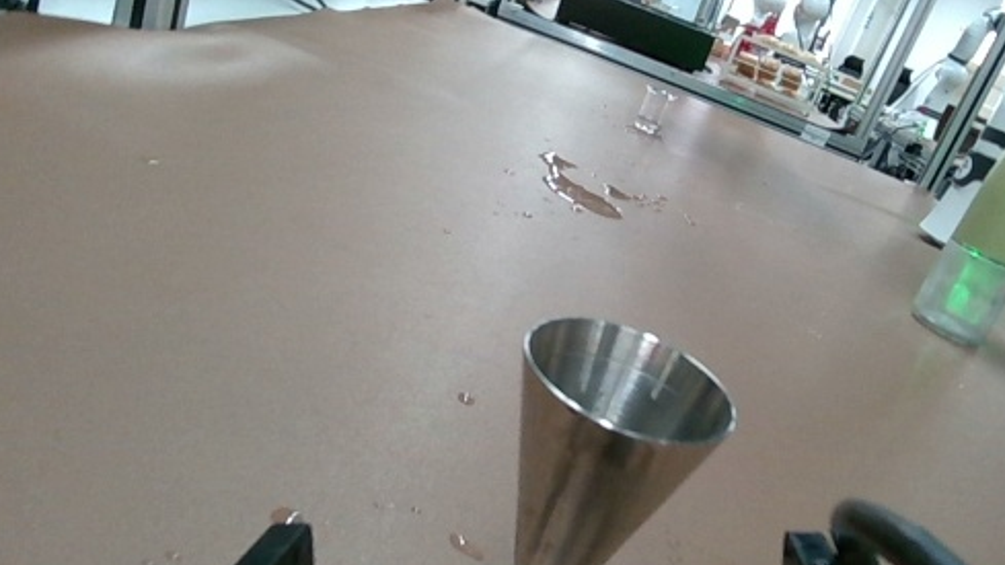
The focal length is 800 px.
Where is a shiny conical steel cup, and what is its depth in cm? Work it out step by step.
Location: (599, 483)
Endpoints: (521, 460), (696, 468)
Size in pixels = sqrt((696 - 521)^2 + (468 - 460)^2) = 175 px
Physical size ≈ 3.6 cm
Distance from the camera = focal length * physical size / size in pixels = 800 * 3.6 / 175 = 16.5 cm
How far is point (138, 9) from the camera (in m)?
0.652
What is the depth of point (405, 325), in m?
0.400
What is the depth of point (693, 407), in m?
0.179
